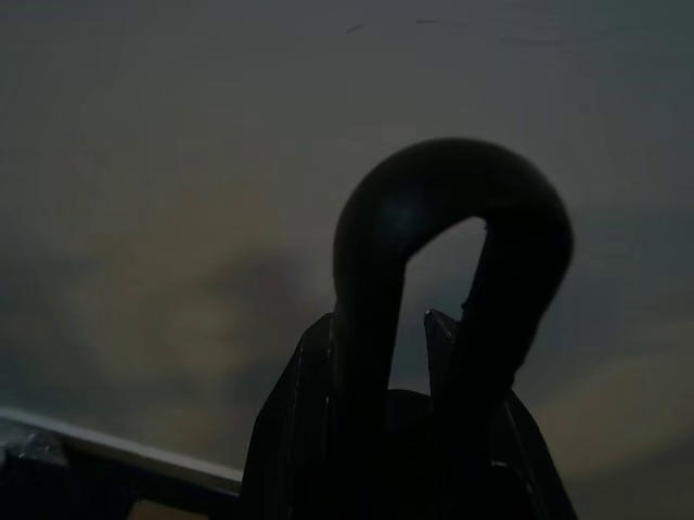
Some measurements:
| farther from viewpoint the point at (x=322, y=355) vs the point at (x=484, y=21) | the point at (x=484, y=21) |
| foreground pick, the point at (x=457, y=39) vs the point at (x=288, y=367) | the point at (x=288, y=367) |
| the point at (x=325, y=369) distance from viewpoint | 8.0 centimeters |
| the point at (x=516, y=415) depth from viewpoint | 7.0 centimeters |
